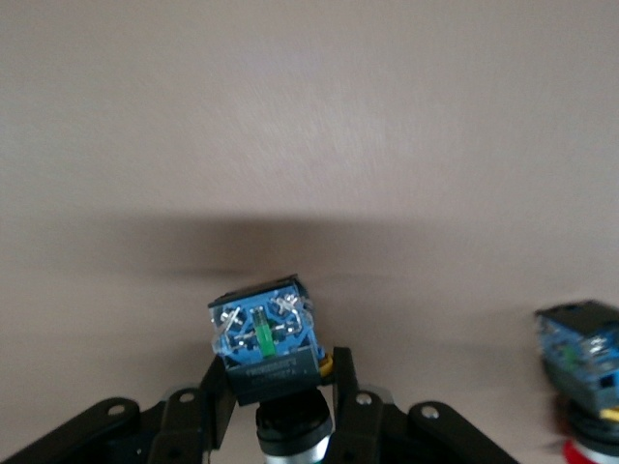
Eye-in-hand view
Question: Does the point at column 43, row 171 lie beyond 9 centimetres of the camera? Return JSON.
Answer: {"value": true}

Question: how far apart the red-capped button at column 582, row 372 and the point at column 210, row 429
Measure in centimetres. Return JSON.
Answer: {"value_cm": 15.7}

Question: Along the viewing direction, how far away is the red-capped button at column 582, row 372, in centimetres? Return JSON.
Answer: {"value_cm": 16.3}

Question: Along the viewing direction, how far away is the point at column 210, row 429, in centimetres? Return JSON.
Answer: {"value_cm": 11.9}

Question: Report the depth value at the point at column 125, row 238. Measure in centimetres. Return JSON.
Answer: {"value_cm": 18.1}

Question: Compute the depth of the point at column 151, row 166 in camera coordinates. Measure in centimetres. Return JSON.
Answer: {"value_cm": 17.8}

